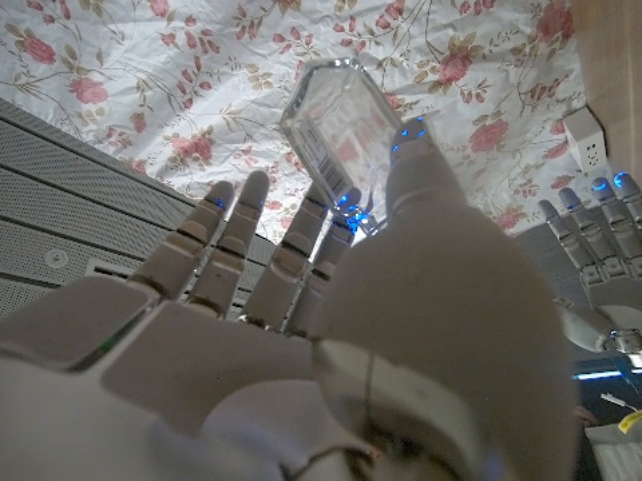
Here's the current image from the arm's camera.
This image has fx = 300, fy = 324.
[request] Which is at less depth: point x=6, y=118 or point x=232, y=122?
[reply] Point x=232, y=122.
[request] Could you estimate how far point x=224, y=143 is from the camera?
[reply] 26.7 inches.
[request] If I'm looking through this camera, how far away is point x=141, y=54?
[reply] 20.4 inches.
[request] Of the two, point x=455, y=16 and point x=617, y=249, which is closest to the camera?
[reply] Point x=617, y=249.
[request] Estimate the distance between the camera and point x=60, y=124.
[reply] 23.9 inches.
[request] need distance point x=455, y=16 to point x=6, y=118
[reply] 66.0 inches.
[request] How distant is point x=617, y=249 from point x=224, y=143?
[reply] 26.7 inches.
[request] How far apart are point x=232, y=122 and point x=60, y=124 in real space, point to point?
[reply] 14.9 inches.
